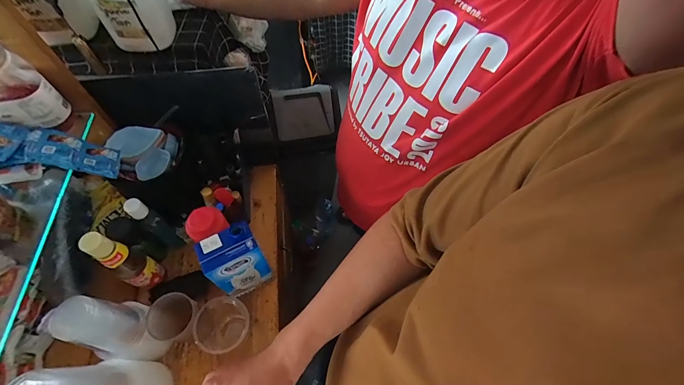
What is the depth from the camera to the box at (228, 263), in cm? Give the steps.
Edges: (217, 233), (247, 291)
Real size parallel to the image plane ≈ 12.4 cm
Apparent size = √((247 - 217)² + (291 - 233)²) = 65 px
Focal length ≈ 320 px
Depth = focal length × real size / apparent size = 320 × 12.4 / 65 = 61.0 cm
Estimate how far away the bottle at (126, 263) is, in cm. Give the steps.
Edges: (79, 238), (160, 282)
Real size parallel to the image plane ≈ 16.7 cm
Apparent size = √((160 - 79)² + (282 - 238)²) = 92 px
Depth = focal length × real size / apparent size = 320 × 16.7 / 92 = 58.1 cm
